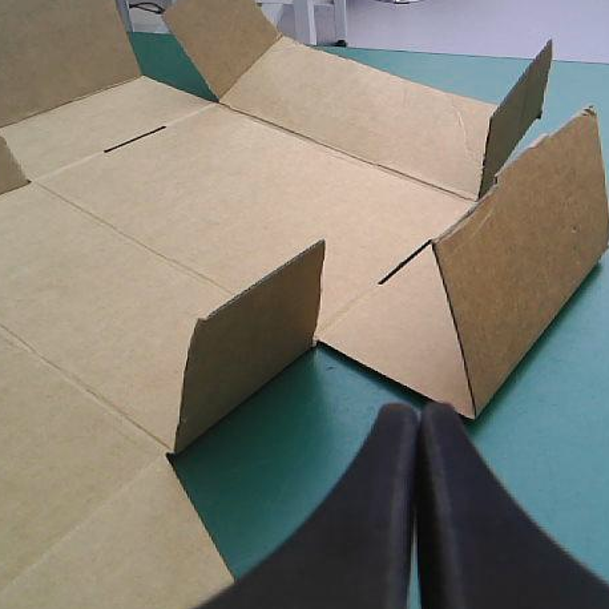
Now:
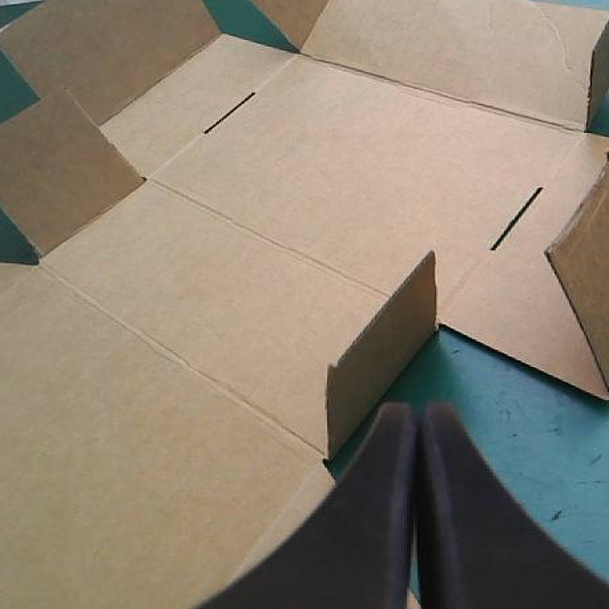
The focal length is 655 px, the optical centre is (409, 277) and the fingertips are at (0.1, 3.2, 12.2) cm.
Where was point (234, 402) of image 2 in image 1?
[78, 391]
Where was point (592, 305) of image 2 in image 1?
[468, 311]
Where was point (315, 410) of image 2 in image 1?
[169, 407]
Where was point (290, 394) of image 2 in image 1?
[144, 389]
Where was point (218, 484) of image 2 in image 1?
[39, 470]
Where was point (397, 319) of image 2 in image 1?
[278, 300]
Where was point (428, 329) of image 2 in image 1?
[306, 341]
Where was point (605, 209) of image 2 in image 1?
[489, 226]
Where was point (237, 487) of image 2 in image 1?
[60, 474]
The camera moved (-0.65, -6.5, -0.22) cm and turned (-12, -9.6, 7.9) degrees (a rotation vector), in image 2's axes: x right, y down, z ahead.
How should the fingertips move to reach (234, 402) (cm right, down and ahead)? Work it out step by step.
Match in image 1: (78, 391)
Lens distortion: small
Without the rotation = (78, 391) rotated by (12, 9.6, -7.9) degrees = (219, 283)
Parallax in y = 283 - 402 = -119 px
Pixels from centre = 283 - 277 = 6 px
Depth = (focal length · move down - pixels from centre · move ahead) / parallax = (655 · (-6.5) - 6 · (-0.22)) / (-119) = (-4257.5 - (-1.32)) / (-119) = -4256.18 / (-119) = 35.8 cm
Right of the camera = (x - centre x) · depth / focal length = (234 - 409) · 35.8 / 655 = -9.6 cm
Down from the camera = (y - centre y) · depth / focal length = (402 - 277) · 35.8 / 655 = 6.8 cm
From the fingertips = (right, down, depth) - fingertips = (-9.6, 6.8, 35.8) - (0.1, 3.2, 12.2) = (-9.7, 3.6, 23.6) cm
Is that point where the fingertips would close? no
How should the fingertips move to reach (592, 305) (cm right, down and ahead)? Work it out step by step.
Match in image 1: (468, 311)
Lens distortion: small
Without the rotation = (468, 311) rotated by (12, 9.6, -7.9) degrees = (578, 155)
Parallax in y = 155 - 305 = -150 px
Pixels from centre = 155 - 277 = -122 px
Depth = (focal length · move down - pixels from centre · move ahead) / parallax = (655 · (-6.5) - (-122) · (-0.22)) / (-150) = (-4257.5 - 26.84) / (-150) = -4284.34 / (-150) = 28.6 cm
Right of the camera = (x - centre x) · depth / focal length = (592 - 409) · 28.6 / 655 = 8.0 cm
Down from the camera = (y - centre y) · depth / focal length = (305 - 277) · 28.6 / 655 = 1.2 cm
From the fingertips = (right, down, depth) - fingertips = (8.0, 1.2, 28.6) - (0.1, 3.2, 12.2) = (7.9, -2.0, 16.4) cm
Is that point where the fingertips would close? no
